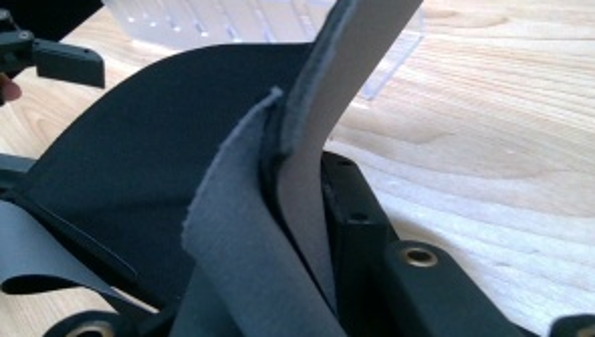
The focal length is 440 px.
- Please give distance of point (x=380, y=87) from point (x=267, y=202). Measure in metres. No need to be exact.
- The distance is about 0.22 m.
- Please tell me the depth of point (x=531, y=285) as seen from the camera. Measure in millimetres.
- That's 178 mm.
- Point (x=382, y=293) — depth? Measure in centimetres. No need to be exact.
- It's 8 cm away.
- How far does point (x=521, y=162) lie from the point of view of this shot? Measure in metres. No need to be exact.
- Approximately 0.21 m.
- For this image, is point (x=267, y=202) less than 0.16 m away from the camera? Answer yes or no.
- Yes
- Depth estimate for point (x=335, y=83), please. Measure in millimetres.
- It's 74 mm away.
